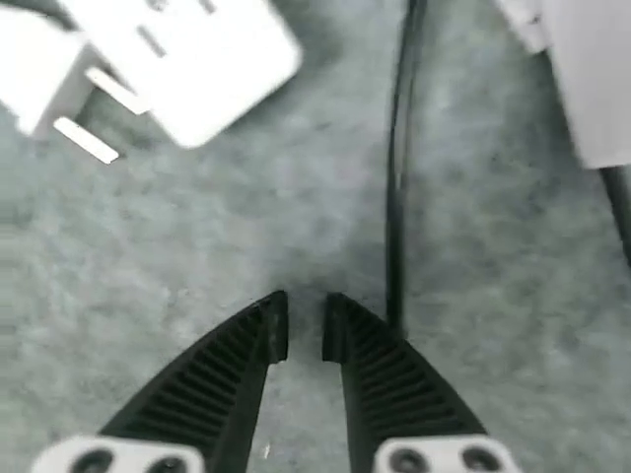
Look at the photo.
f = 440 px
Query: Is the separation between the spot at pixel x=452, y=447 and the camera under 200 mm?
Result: Yes
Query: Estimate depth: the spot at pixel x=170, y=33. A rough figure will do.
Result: 86 mm
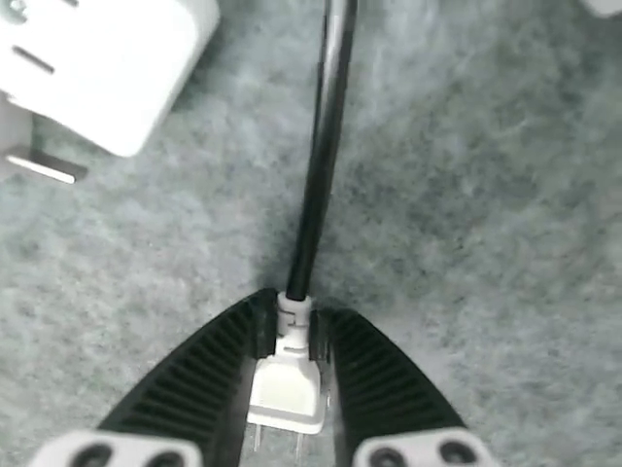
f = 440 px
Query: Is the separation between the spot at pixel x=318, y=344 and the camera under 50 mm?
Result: No
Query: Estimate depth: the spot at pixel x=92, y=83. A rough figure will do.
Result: 75 mm
